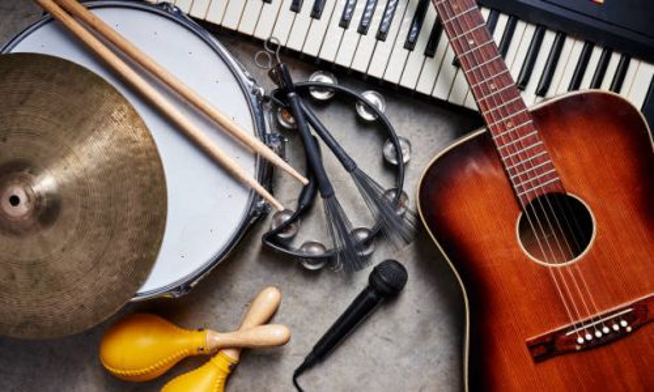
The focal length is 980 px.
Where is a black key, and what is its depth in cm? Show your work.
Pixel: (551, 64)
Endpoints: (539, 96), (563, 33)
Apparent size = sqrt((563 - 539)**2 + (96 - 33)**2) = 67 px
Real size ~ 9.0 cm
Distance from the camera = focal length * real size / apparent size = 980 * 9.0 / 67 = 131.6 cm
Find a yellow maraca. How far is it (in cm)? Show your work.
Pixel: (172, 345)
Endpoints: (100, 352), (289, 333)
Apparent size = sqrt((289 - 100)**2 + (352 - 333)**2) = 190 px
Real size ~ 26.3 cm
Distance from the camera = focal length * real size / apparent size = 980 * 26.3 / 190 = 135.7 cm
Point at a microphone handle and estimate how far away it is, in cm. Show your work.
Pixel: (345, 323)
Endpoints: (311, 363), (376, 290)
Apparent size = sqrt((376 - 311)**2 + (363 - 290)**2) = 98 px
Real size ~ 13.9 cm
Distance from the camera = focal length * real size / apparent size = 980 * 13.9 / 98 = 139.0 cm
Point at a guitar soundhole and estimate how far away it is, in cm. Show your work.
Pixel: (556, 229)
Endpoints: (519, 239), (591, 218)
Apparent size = sqrt((591 - 519)**2 + (239 - 218)**2) = 75 px
Real size ~ 10.0 cm
Distance from the camera = focal length * real size / apparent size = 980 * 10.0 / 75 = 130.7 cm
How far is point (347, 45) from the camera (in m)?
1.351
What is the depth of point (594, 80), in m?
1.324
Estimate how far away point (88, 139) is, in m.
1.174
